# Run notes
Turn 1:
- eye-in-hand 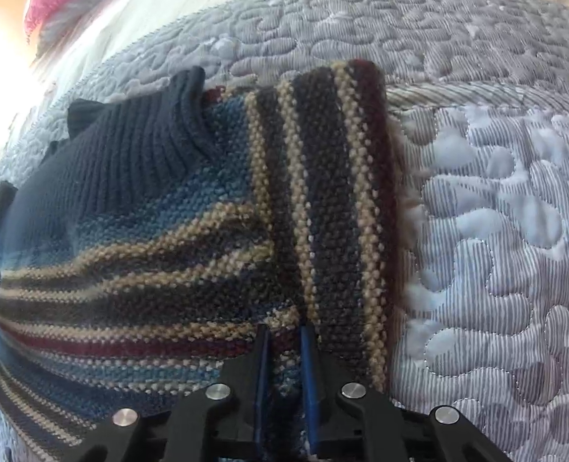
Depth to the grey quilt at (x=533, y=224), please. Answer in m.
0.096

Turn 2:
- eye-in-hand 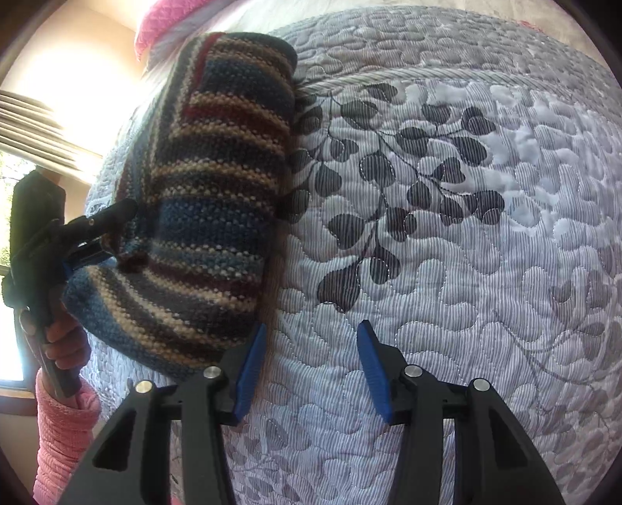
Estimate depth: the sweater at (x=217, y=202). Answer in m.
0.124

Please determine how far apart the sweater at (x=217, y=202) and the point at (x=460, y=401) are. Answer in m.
0.145

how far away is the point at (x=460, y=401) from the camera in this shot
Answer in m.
0.058

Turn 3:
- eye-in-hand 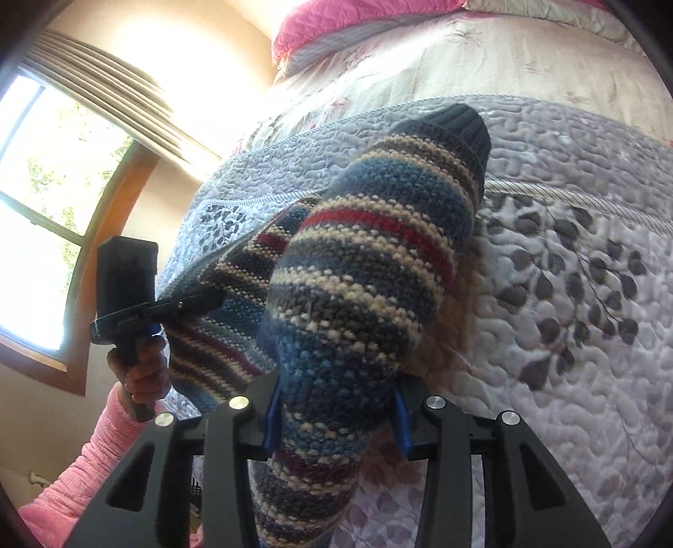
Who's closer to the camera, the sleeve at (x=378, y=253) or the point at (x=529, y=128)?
sleeve at (x=378, y=253)

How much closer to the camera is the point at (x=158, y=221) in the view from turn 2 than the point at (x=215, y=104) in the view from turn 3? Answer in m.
1.001

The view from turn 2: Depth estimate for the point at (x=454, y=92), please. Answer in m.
0.113

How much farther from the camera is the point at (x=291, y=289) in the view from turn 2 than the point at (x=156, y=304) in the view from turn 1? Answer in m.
0.022

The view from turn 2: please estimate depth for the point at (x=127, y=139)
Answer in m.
0.441

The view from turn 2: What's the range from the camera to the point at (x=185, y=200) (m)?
0.124

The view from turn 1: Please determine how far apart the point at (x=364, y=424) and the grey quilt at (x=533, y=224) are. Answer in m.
0.105

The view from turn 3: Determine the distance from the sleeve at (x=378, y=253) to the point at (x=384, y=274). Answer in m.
0.007

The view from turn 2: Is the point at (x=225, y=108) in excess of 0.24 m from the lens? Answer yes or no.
no

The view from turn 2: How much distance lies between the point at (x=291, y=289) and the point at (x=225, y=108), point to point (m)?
0.118

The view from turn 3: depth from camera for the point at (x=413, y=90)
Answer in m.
0.312

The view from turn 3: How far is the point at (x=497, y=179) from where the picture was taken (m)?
0.190

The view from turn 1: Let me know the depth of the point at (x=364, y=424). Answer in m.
0.061

